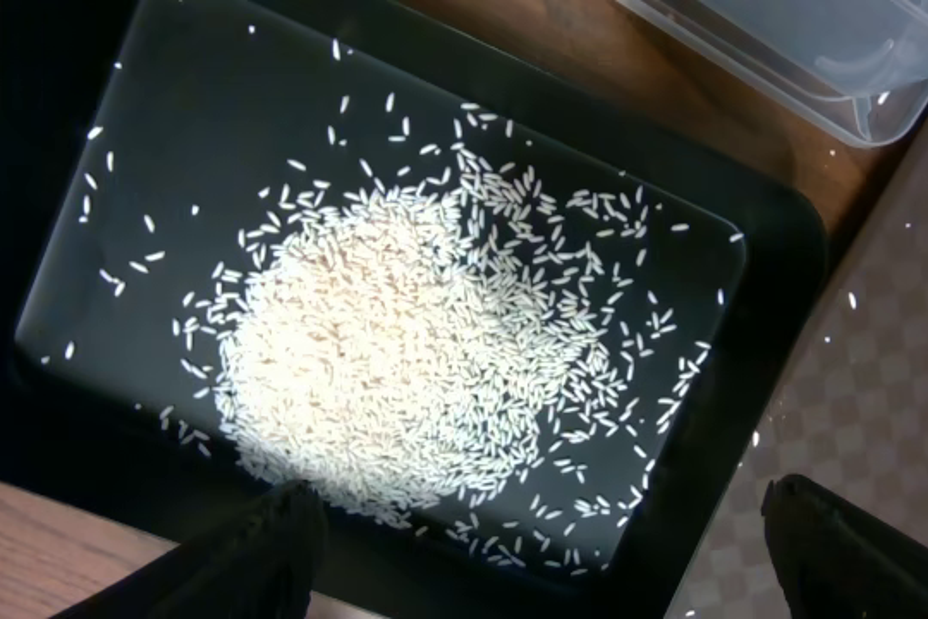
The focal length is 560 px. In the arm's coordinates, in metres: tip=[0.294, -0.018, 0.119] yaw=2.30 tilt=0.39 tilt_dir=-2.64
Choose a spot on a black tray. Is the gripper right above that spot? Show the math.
Black tray: pixel (76, 449)
Going straight down, the gripper lands at: (508, 372)
Offset right in the image ≈ -0.156 m
Offset up in the image ≈ -0.027 m
Image right, in the arm's axes = (cos(yaw), sin(yaw)) = (cos(2.30), sin(2.30)) = (-0.666, 0.746)
Image up, in the arm's axes = (-sin(yaw), cos(yaw)) = (-0.746, -0.666)
Move = offset right × image right + offset up × image up = -0.156 × (-0.666, 0.746) + (-0.027) × (-0.746, -0.666) = (0.124, -0.098) m
Goal = tip + move = (0.294, -0.018) + (0.124, -0.098) = (0.418, -0.116) m
Length of the move = √(0.124² + (-0.098)²) = 0.158 m
Lined up (within 0.02 m)? 0.158 ≥ 0.02, so no
